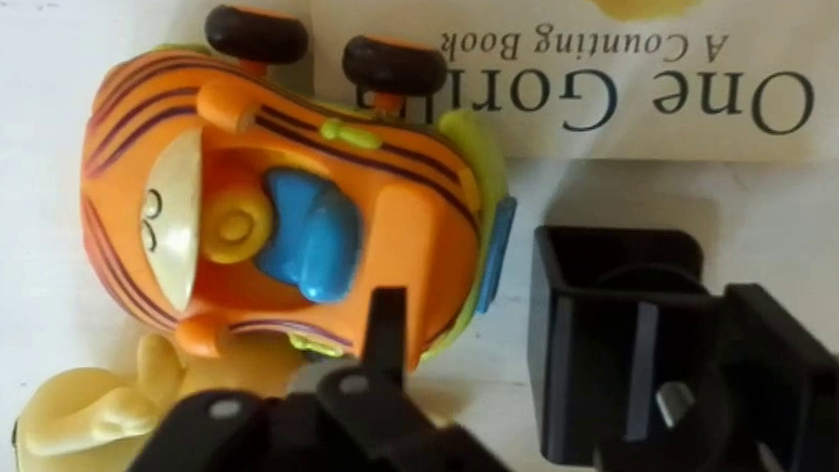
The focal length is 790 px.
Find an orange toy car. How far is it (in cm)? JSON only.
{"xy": [277, 200], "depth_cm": 20.2}
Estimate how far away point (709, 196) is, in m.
0.244
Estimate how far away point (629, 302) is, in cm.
18.6
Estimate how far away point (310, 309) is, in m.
0.202
